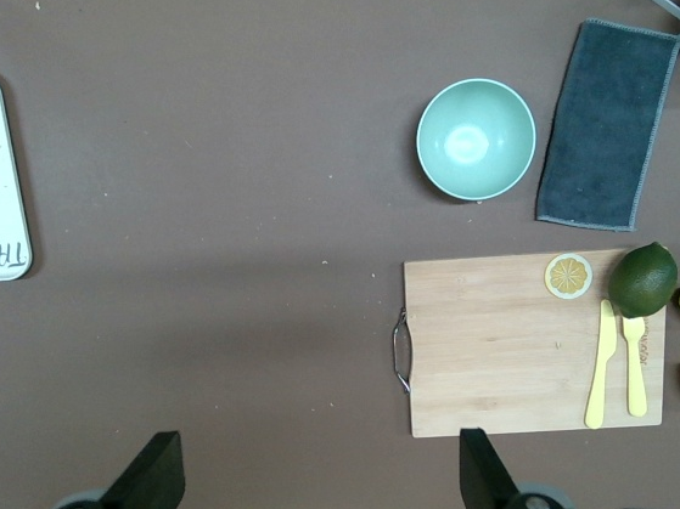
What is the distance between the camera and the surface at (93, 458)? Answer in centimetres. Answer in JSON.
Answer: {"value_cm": 65.6}
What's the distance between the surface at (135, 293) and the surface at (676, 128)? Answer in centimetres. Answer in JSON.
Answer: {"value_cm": 71.7}
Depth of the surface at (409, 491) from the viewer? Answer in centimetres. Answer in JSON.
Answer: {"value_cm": 63.9}
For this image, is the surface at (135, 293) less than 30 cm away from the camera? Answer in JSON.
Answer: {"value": false}
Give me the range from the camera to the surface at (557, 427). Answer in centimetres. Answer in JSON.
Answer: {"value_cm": 60.7}
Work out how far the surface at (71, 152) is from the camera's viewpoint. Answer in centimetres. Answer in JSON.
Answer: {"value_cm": 60.4}
